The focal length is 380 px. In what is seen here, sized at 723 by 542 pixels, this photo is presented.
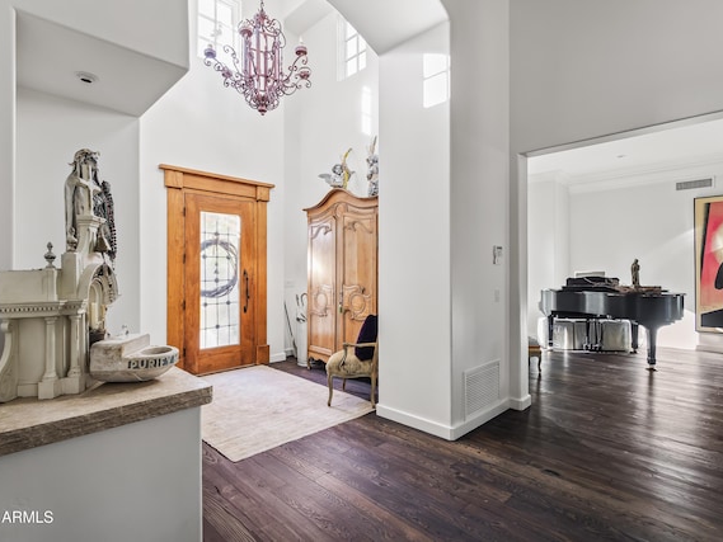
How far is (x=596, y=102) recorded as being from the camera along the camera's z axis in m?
3.17

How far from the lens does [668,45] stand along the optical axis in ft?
9.28

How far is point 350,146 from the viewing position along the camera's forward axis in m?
5.39

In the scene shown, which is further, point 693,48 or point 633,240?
point 633,240

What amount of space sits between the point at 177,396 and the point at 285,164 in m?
5.09

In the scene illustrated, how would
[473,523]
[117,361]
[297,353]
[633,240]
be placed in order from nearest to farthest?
[117,361]
[473,523]
[297,353]
[633,240]

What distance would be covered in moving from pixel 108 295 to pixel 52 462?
0.66 m

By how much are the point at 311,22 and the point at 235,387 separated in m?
5.48

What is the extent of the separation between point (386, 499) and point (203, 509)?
41.1 inches

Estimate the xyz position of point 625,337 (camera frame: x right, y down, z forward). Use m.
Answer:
(4.42, 1.10, 6.33)

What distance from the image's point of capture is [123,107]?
8.11 ft

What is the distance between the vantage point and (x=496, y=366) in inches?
141

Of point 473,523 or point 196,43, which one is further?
point 196,43

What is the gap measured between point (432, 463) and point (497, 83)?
3.36 m

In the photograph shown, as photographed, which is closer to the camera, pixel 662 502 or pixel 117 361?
pixel 117 361

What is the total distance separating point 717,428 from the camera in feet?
10.5

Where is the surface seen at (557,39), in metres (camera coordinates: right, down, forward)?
(1.76, -2.08, 3.42)

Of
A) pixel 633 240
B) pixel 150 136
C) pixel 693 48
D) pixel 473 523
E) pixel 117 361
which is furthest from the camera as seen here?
pixel 633 240

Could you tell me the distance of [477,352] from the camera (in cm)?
334

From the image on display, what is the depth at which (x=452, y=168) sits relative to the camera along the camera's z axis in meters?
3.06

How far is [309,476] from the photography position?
2525mm

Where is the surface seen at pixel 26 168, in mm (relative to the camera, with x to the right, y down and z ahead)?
(-1954, -600, 2272)

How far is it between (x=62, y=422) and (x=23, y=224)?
1.70m
